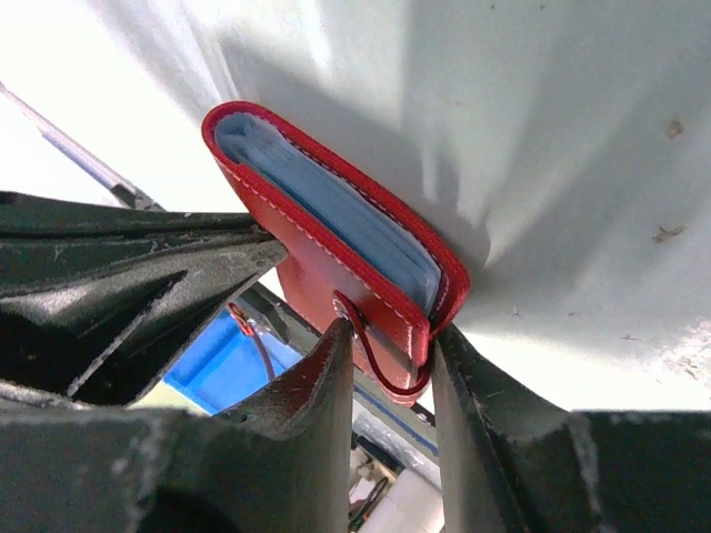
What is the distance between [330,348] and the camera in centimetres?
11.3

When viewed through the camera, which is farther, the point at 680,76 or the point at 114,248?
the point at 114,248

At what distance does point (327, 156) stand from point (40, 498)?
0.094 meters

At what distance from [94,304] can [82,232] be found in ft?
0.071

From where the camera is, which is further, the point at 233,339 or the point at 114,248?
the point at 233,339

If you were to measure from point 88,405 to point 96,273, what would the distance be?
5.4 centimetres

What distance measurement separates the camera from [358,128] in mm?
98

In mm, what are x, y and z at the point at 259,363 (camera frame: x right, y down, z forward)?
(-133, 136, 683)

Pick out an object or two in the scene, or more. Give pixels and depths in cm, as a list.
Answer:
- card holder (306, 239): 12.2 cm

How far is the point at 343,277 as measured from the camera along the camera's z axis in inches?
4.76

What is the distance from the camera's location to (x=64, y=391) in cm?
15.7

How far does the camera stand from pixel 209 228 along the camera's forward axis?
0.161m

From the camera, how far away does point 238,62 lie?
0.120 metres

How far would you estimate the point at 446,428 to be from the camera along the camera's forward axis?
0.336 feet

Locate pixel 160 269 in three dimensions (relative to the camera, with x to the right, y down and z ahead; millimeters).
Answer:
(-59, 1, 151)

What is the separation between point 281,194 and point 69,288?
6.7cm

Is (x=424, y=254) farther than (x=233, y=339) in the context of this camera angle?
No

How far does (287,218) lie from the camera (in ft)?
0.397
